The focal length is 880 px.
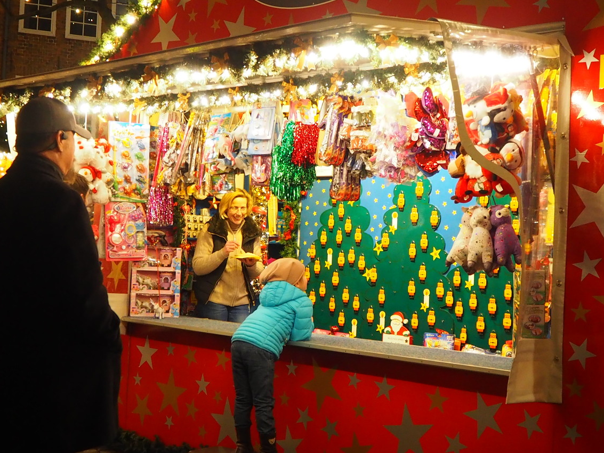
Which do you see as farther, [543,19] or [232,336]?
[232,336]

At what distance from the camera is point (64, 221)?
3.53 m

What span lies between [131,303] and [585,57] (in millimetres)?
4710

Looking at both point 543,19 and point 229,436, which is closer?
point 543,19

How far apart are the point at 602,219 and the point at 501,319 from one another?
2.48 meters

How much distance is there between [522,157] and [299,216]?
3.78 m

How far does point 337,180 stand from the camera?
25.2ft

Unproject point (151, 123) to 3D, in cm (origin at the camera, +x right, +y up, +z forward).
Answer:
(-146, 100, 859)

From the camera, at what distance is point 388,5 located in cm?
628

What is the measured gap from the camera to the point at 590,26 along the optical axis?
207 inches

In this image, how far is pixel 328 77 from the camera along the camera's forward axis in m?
7.34

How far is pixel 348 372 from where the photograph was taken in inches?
248

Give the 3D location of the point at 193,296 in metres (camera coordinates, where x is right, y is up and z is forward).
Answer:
(-1.06, -0.68, 8.65)

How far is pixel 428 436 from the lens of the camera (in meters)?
5.80

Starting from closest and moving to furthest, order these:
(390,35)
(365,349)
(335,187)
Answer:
(390,35) < (365,349) < (335,187)

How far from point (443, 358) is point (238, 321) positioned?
3.00m

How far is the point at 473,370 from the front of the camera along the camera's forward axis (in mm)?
5571

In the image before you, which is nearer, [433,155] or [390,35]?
[390,35]

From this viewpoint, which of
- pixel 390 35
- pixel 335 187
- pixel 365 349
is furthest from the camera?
pixel 335 187

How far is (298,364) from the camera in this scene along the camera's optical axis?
6630 mm

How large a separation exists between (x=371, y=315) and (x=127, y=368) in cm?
234

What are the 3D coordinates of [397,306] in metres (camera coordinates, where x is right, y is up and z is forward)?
(0.90, -0.76, 8.27)

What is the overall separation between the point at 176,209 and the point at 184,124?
81 cm
